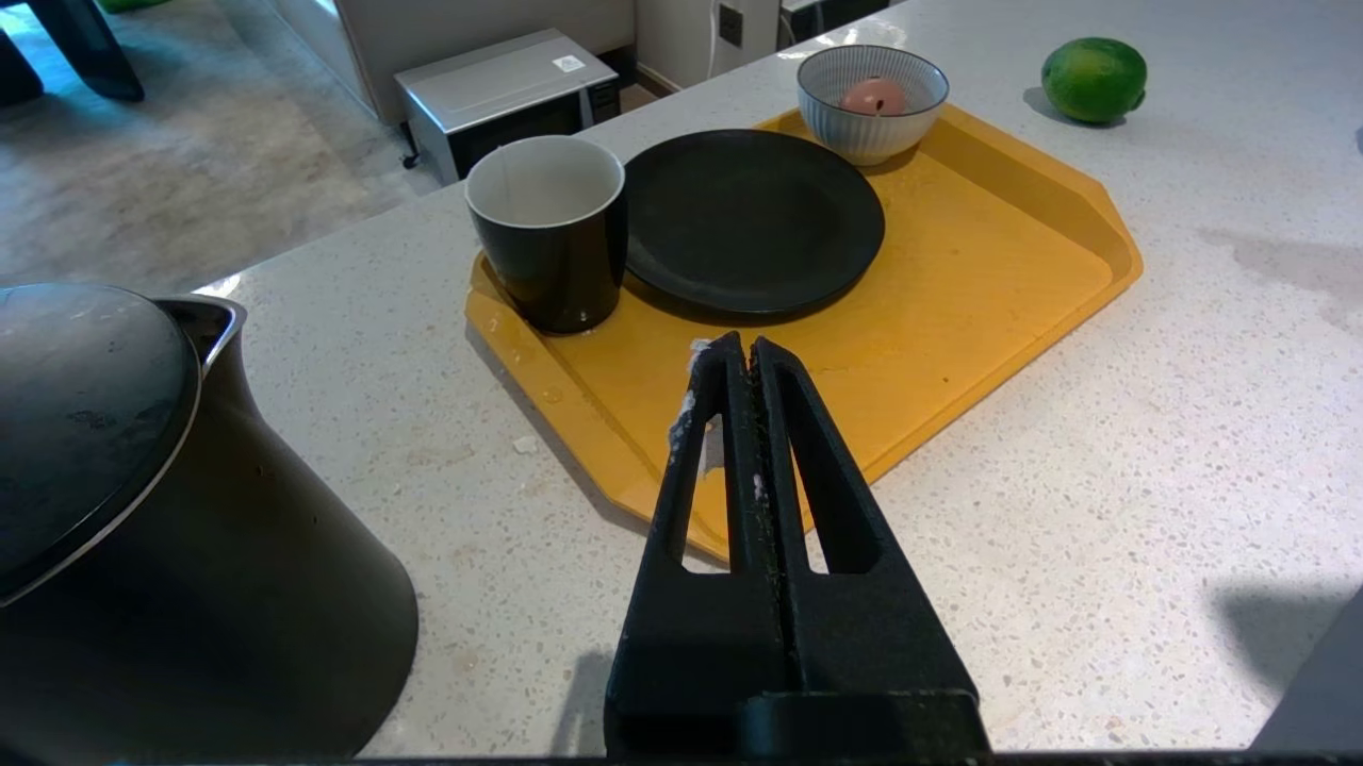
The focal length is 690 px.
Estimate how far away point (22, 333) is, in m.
0.193
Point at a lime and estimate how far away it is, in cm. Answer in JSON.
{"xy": [1094, 78], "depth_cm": 57.0}
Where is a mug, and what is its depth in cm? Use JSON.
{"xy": [547, 238], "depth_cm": 36.8}
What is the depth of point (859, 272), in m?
0.455
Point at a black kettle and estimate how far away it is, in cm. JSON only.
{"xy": [159, 532], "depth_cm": 17.6}
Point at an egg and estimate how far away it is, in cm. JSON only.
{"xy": [874, 96], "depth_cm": 54.6}
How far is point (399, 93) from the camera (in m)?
1.841
